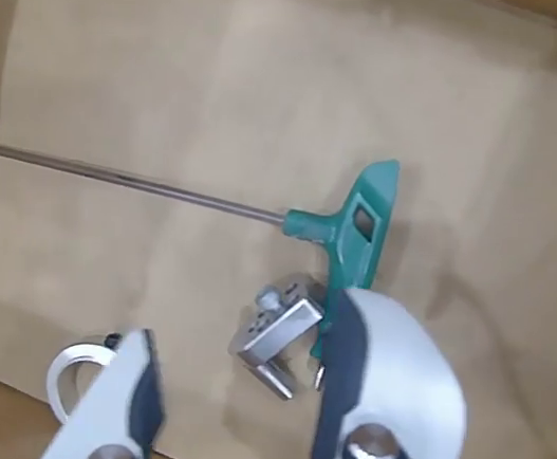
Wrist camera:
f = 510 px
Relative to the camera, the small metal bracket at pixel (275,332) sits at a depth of 19.4cm.
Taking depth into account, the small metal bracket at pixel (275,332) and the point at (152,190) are 7.7cm apart.
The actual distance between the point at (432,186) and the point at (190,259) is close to 10.0cm.
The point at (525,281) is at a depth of 19.1cm.
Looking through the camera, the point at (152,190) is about 21.3cm away.
